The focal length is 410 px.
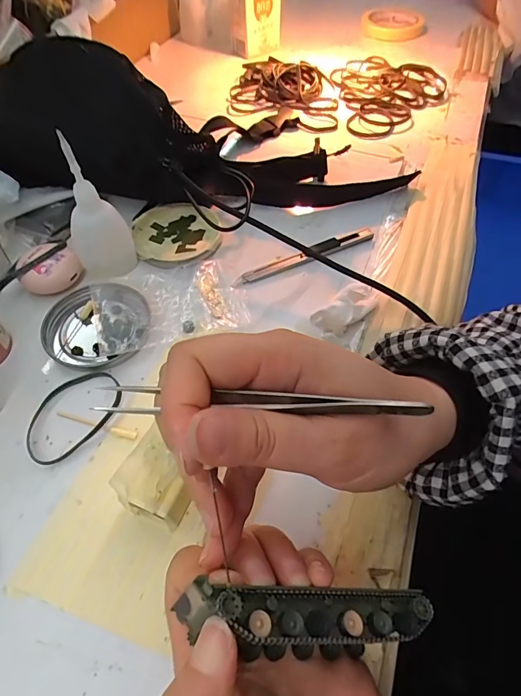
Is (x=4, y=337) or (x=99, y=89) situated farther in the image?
(x=99, y=89)

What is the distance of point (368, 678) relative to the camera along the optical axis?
0.172 metres

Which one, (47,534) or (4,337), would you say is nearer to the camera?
(47,534)

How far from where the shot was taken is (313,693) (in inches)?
6.44

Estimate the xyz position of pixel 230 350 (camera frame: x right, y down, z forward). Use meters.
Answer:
(-0.011, 0.001, 0.150)

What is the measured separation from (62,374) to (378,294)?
0.801ft

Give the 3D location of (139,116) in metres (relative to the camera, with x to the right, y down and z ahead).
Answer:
(-0.106, -0.203, 0.360)

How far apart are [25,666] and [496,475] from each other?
24.5cm

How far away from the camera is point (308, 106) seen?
0.517 metres

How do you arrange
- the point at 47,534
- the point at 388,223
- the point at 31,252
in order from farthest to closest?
the point at 388,223
the point at 31,252
the point at 47,534

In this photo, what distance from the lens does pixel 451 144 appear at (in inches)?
18.82

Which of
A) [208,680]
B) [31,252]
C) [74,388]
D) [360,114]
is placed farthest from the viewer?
[360,114]

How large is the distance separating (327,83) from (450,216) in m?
0.284

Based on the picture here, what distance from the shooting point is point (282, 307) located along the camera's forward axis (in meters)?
0.338

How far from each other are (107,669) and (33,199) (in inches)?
14.74

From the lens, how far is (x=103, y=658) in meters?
0.204

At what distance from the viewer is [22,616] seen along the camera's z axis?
213mm

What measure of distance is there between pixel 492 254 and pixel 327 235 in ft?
1.392

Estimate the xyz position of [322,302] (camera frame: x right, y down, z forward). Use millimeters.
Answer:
(51, -38, 339)

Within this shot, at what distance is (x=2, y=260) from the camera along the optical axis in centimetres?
35.3

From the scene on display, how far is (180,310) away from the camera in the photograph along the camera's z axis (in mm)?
318

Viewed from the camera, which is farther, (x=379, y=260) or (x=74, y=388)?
(x=379, y=260)

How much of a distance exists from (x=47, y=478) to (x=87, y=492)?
0.028m
